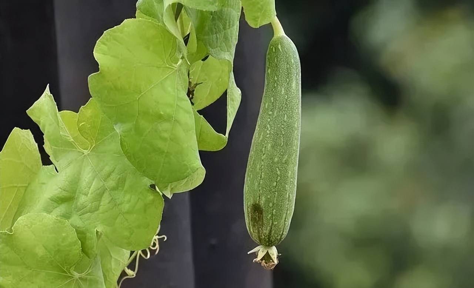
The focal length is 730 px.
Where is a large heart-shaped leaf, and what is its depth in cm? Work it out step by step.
Location: (149, 103)
Edges: (122, 23), (179, 191)
Apparent size = √((179 − 122)² + (191 − 23)²) = 177 px
True size ≈ 13.4 cm
Depth = focal length × true size / apparent size = 730 × 13.4 / 177 = 55.3 cm
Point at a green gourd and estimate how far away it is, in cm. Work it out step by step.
Location: (274, 151)
Edges: (264, 267), (277, 20)
Apparent size = √((277 − 264)² + (267 − 20)²) = 247 px
True size ≈ 20.9 cm
Depth = focal length × true size / apparent size = 730 × 20.9 / 247 = 61.8 cm
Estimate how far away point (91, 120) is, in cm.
61.9
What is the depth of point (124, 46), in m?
0.55
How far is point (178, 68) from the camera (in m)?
0.57
